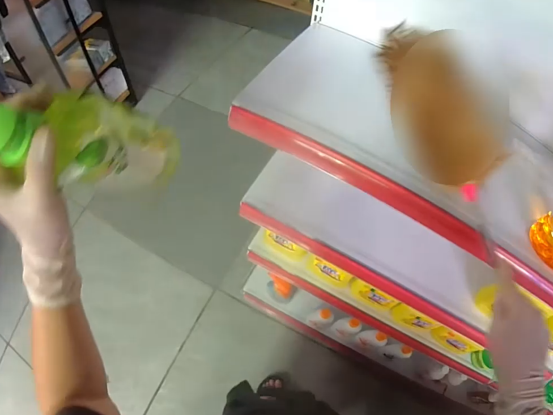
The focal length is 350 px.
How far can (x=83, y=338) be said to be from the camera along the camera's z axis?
28.7 cm

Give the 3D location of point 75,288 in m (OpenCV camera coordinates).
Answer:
(-0.183, 0.066, 0.271)

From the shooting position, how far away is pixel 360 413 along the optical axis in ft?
4.225

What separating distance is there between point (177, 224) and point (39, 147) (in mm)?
1352

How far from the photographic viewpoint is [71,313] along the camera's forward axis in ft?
0.872

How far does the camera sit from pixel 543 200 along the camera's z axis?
0.437 metres

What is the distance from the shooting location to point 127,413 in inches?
43.22

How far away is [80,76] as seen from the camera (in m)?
1.304

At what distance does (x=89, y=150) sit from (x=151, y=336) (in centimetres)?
121.5

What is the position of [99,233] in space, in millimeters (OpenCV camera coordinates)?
(-799, 91, 1428)

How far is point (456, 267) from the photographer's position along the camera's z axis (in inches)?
24.74

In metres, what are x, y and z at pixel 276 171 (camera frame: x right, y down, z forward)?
(0.000, -0.078, 0.762)

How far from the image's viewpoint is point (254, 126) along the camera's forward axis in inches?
18.78

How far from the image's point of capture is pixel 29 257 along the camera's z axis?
0.233 m
